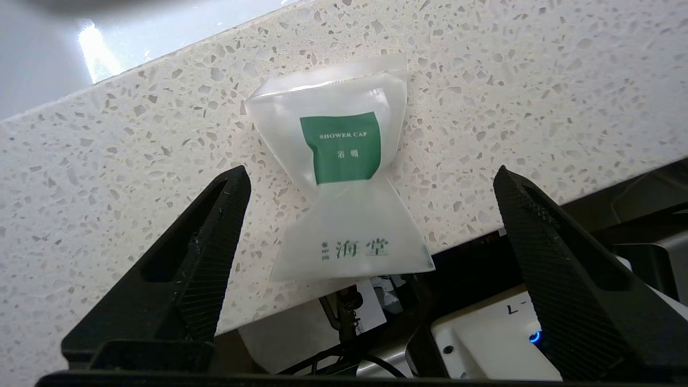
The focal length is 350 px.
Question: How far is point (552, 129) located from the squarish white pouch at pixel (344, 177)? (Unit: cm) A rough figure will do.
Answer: 11

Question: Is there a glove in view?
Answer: No

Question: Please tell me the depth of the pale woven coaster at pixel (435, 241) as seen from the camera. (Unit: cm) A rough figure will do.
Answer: Not visible

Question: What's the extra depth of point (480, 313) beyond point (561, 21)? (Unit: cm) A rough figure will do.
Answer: 18

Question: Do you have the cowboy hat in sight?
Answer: No

